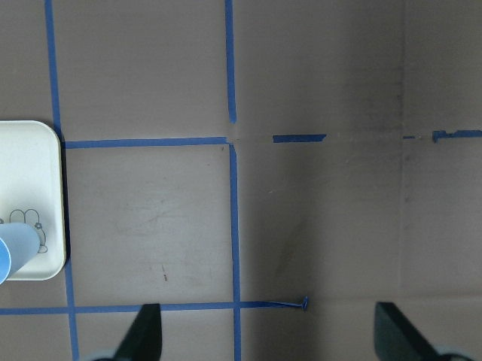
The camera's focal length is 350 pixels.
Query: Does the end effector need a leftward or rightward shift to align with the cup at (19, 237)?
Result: left
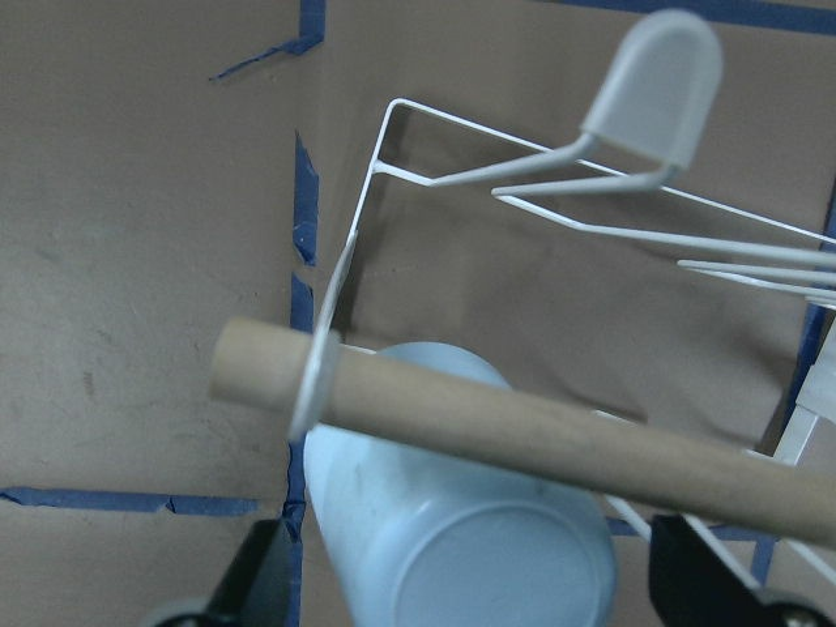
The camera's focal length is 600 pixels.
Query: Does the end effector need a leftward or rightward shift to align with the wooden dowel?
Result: left
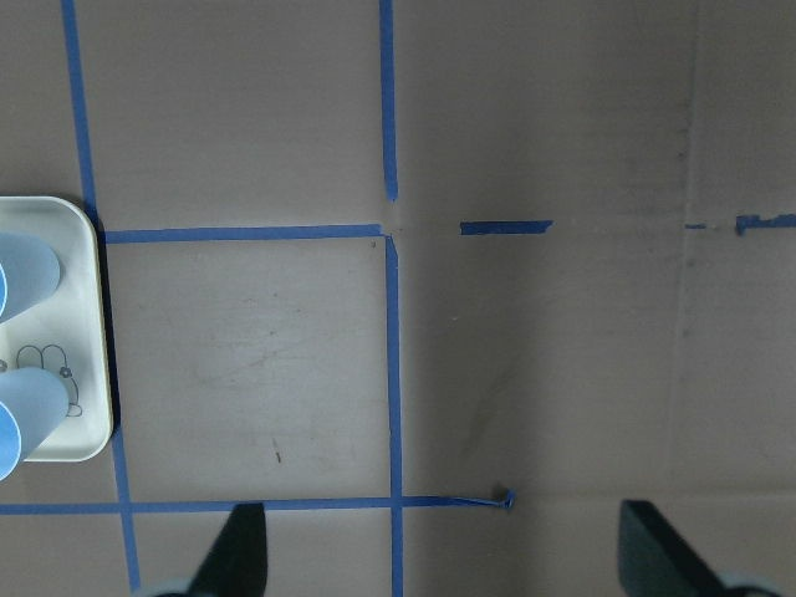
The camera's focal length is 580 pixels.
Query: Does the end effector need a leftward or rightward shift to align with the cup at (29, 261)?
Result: left
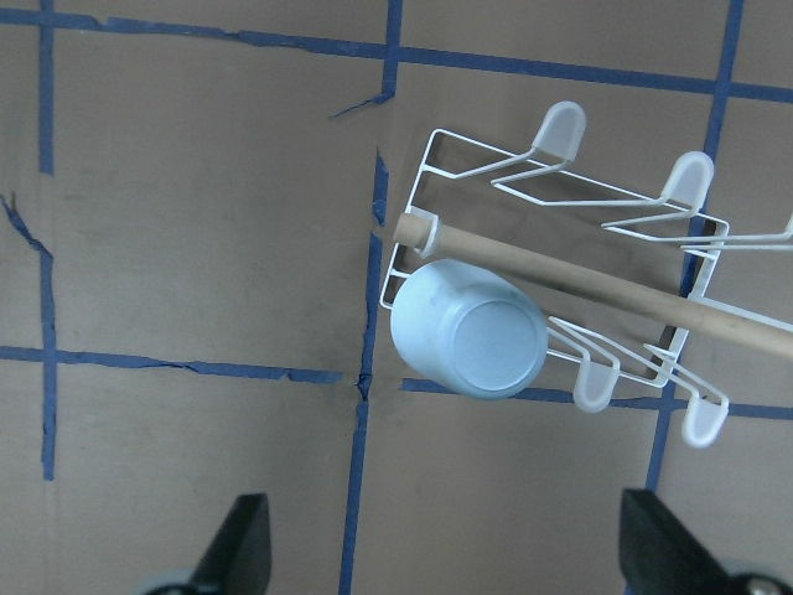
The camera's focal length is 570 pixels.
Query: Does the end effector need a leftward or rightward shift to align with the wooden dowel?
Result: right
